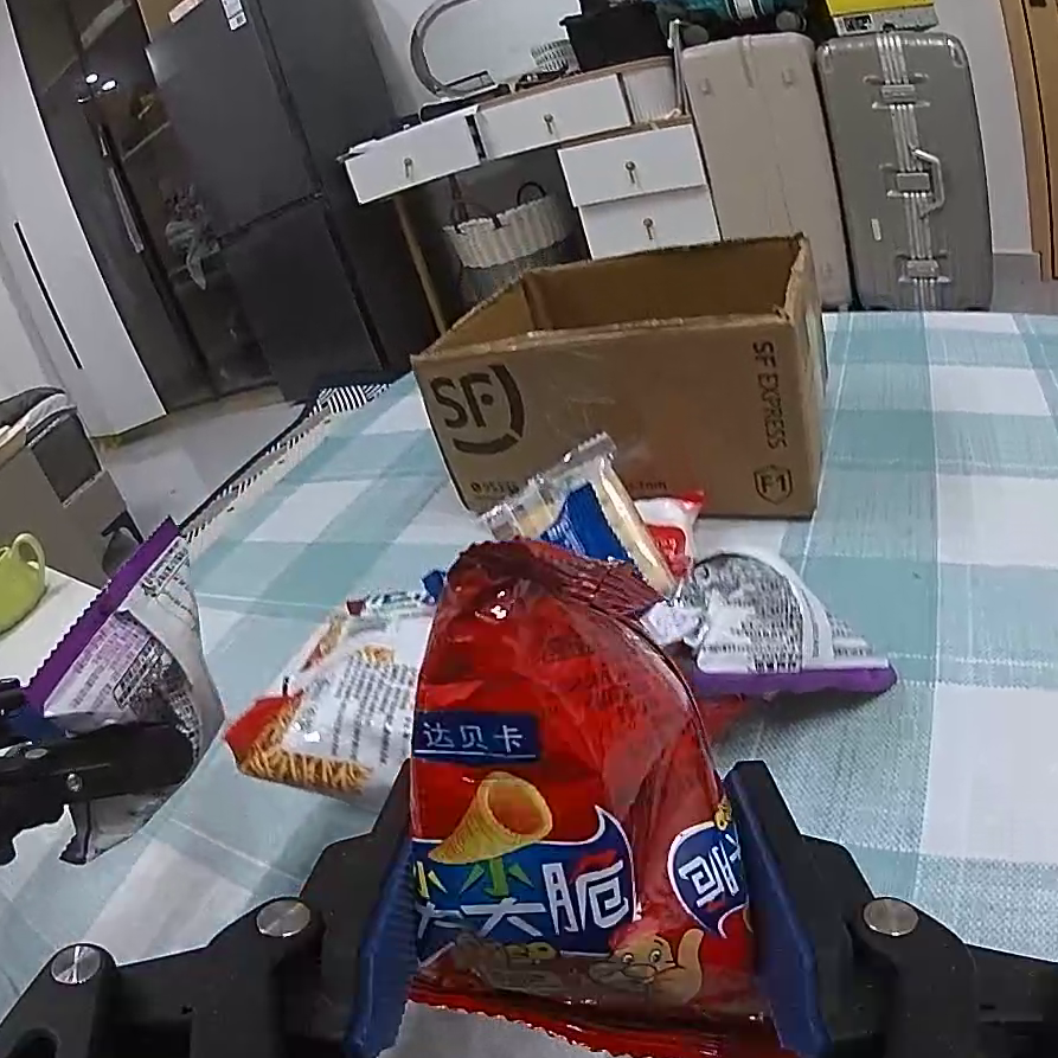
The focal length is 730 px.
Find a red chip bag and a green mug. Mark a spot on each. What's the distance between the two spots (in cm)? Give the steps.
Red chip bag: at (572, 832), depth: about 8.8 cm
Green mug: at (6, 587), depth: about 77.1 cm
Difference across the image: about 79.1 cm
Depth difference = 77.1 - 8.8 = 68.3 cm
Total distance = sqrt(difference across the image^2 + depth difference^2) = sqrt(79.1^2 + 68.3^2) = 104.5 cm
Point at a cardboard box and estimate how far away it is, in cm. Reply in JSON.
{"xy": [691, 357], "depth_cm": 30.7}
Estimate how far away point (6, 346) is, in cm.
253.0
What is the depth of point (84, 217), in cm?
215.9
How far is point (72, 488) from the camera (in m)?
1.58
